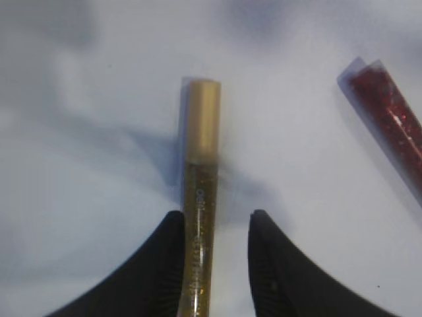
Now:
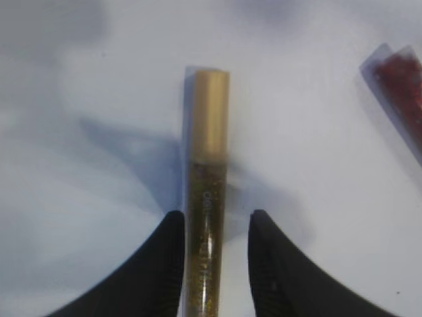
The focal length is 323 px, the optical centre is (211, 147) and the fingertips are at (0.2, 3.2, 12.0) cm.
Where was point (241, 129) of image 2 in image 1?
[231, 132]
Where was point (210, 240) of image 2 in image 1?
[203, 234]
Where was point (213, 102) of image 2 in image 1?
[206, 109]
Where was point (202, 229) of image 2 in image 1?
[195, 223]
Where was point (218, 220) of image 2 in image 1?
[210, 216]
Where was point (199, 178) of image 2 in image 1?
[193, 177]
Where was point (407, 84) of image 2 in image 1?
[377, 93]
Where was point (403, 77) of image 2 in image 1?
[374, 87]
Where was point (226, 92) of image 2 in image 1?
[217, 100]
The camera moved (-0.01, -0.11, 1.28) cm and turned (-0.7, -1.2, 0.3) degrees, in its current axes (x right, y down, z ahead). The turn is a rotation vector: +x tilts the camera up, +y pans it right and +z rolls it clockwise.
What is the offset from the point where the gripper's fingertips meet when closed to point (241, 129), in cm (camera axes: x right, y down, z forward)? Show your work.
Same point in image 1: (231, 132)
Lens distortion: small
With the camera's turn undone = (231, 132) rotated by (0.7, 1.2, -0.3) degrees = (238, 128)
Shift in x = 238 − 241 = -3 px, too small to triangulate
Depth by eye ≈ 12.2 cm
Right of the camera = (x − centre x) × depth ÷ focal length = (241 − 211) × 12.2 ÷ 323 = 1.1 cm
Down from the camera = (y − centre y) × depth ÷ focal length = (129 − 147) × 12.2 ÷ 323 = -0.7 cm
From the fingertips = (right, down, depth) − fingertips = (1.1, -0.7, 12.2) − (0.2, 3.2, 12.0) = (0.9, -3.9, 0.2) cm
Between the fingers? no
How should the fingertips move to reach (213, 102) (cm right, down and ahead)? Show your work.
Same point in image 1: (206, 109)
Lens distortion: small
With the camera's turn undone = (206, 109) rotated by (0.7, 1.2, -0.3) degrees = (213, 105)
Shift in y = 105 − 102 = 3 px, too small to triangulate
Depth by eye ≈ 10.8 cm
Right of the camera = (x − centre x) × depth ÷ focal length = (213 − 211) × 10.8 ÷ 323 = 0.1 cm
Down from the camera = (y − centre y) × depth ÷ focal length = (102 − 147) × 10.8 ÷ 323 = -1.5 cm
From the fingertips = (right, down, depth) − fingertips = (0.1, -1.5, 10.8) − (0.2, 3.2, 12.0) = (-0.1, -4.7, -1.2) cm
Between the fingers? no
